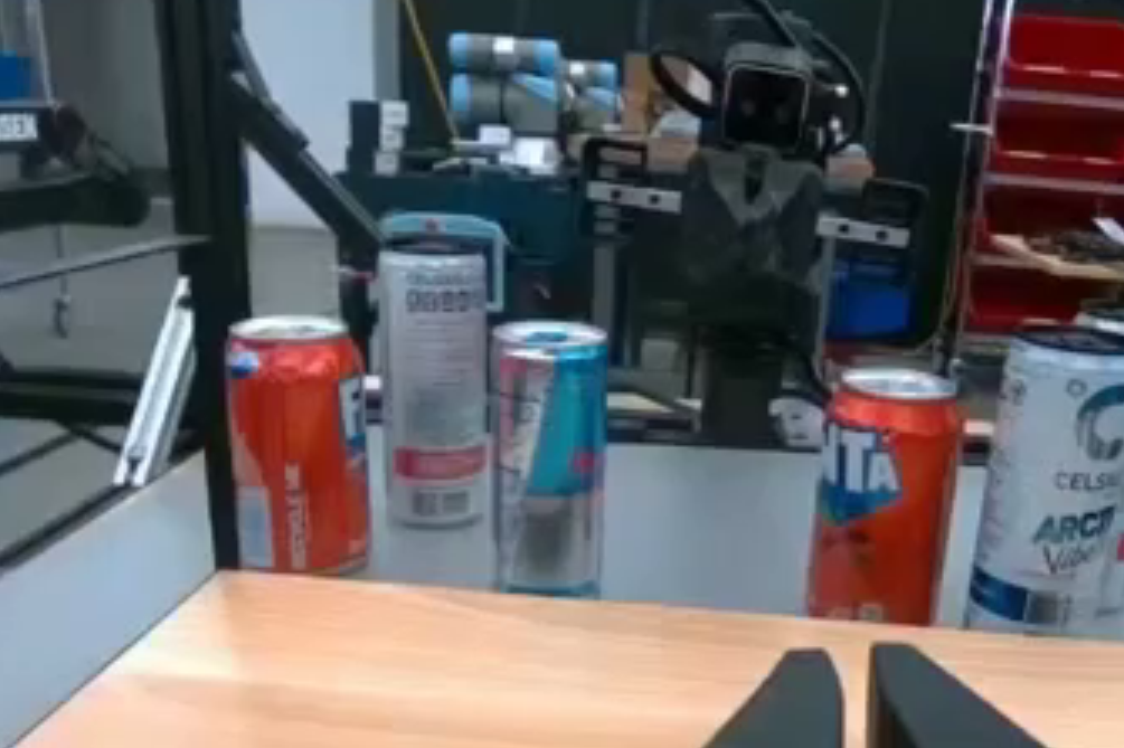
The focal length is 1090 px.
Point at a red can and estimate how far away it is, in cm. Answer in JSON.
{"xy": [293, 367], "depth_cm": 53.3}
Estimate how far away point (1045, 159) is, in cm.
428.3
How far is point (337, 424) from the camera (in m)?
0.549
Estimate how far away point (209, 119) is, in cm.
68.7
